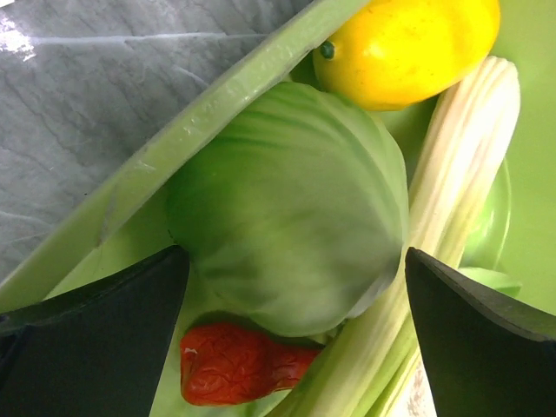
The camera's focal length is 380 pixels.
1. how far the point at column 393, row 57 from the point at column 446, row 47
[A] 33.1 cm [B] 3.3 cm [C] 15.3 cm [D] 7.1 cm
[B]
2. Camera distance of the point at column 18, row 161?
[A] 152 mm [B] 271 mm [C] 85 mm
[A]
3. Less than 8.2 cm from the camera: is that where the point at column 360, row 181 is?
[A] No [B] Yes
[A]
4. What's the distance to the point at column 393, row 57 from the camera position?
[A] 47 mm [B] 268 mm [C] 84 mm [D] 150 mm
[D]
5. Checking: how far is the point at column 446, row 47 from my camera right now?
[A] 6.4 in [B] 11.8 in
[A]
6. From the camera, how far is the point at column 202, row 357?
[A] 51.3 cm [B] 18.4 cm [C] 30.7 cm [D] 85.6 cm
[B]
